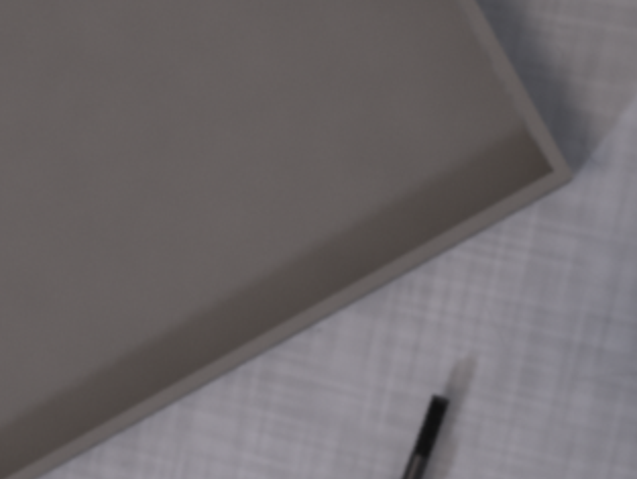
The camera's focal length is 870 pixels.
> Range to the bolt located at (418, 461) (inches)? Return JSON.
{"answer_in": 8.2}
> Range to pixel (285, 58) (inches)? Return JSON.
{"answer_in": 8.7}
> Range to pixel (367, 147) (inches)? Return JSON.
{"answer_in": 8.5}
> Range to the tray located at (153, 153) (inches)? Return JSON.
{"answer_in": 9.1}
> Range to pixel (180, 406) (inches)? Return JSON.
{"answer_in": 9.2}
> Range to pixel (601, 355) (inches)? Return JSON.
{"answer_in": 8.1}
